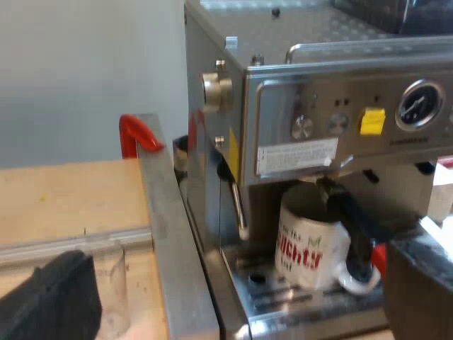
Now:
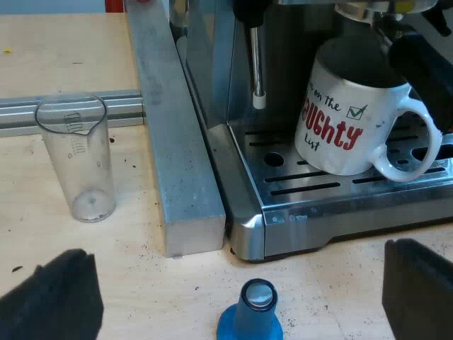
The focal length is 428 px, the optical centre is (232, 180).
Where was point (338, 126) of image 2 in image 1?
[303, 251]
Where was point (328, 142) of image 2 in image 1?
[298, 263]
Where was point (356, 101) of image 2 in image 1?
[312, 233]
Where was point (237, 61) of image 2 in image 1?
[224, 203]
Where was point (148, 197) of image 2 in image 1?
[156, 316]
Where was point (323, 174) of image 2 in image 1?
[299, 288]
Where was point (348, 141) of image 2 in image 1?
[313, 262]
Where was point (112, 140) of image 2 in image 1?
[127, 268]
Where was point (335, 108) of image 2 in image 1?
[299, 239]
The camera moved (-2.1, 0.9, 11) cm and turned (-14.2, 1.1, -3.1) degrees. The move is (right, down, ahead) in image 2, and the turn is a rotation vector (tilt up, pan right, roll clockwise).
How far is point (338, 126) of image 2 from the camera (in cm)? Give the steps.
Match in image 1: (303, 251)
Lens distortion: small
Corrected for the turn = (303, 251) rotated by (14.2, -1.1, 3.1) degrees = (293, 148)
Parallax in x = 293 - 338 = -45 px
Pixels from centre = 293 - 232 = 61 px
Depth = (focal length * move right - pixels from centre * move ahead) / parallax = (428 * (-2.1) - 61 * 11) / (-45) = (-898.8 - 671) / (-45) = -1569.8 / (-45) = 34.9 cm
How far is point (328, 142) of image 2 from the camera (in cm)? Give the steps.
Match in image 1: (298, 263)
Lens distortion: small
Corrected for the turn = (298, 263) rotated by (14.2, -1.1, 3.1) degrees = (287, 159)
Parallax in x = 287 - 328 = -41 px
Pixels from centre = 287 - 232 = 55 px
Depth = (focal length * move right - pixels from centre * move ahead) / parallax = (428 * (-2.1) - 55 * 11) / (-41) = (-898.8 - 605) / (-41) = -1503.8 / (-41) = 36.7 cm
